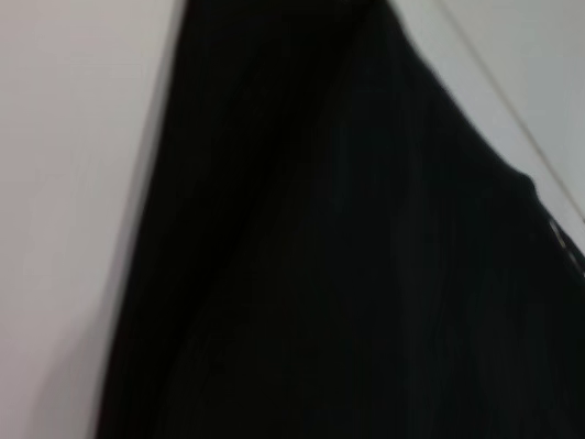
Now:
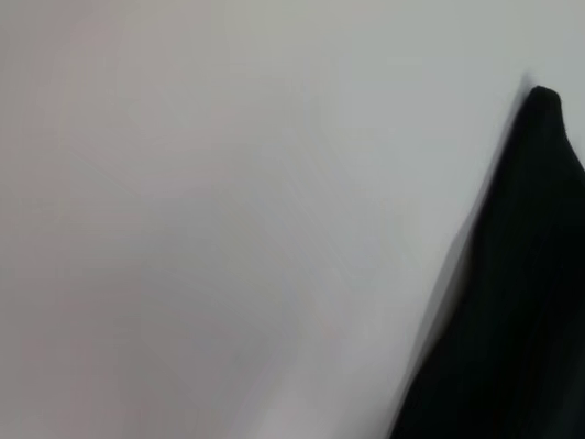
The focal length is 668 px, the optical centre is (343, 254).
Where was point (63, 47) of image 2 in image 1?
out of view
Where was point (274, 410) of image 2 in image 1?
out of view
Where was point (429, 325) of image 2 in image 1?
[151, 162]
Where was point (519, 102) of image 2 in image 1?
out of view
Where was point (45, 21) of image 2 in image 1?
out of view
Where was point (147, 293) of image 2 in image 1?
out of view
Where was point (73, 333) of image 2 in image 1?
out of view
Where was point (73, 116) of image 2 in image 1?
out of view
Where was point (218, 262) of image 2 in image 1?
out of view
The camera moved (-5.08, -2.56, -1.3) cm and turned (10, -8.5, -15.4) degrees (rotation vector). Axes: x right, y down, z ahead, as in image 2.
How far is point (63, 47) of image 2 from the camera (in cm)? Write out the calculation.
Same point in image 1: out of view, so can't triangulate
Depth ≈ 13.2 cm
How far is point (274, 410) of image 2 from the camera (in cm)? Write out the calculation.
Same point in image 1: out of view, so can't triangulate
Depth ≈ 17.0 cm
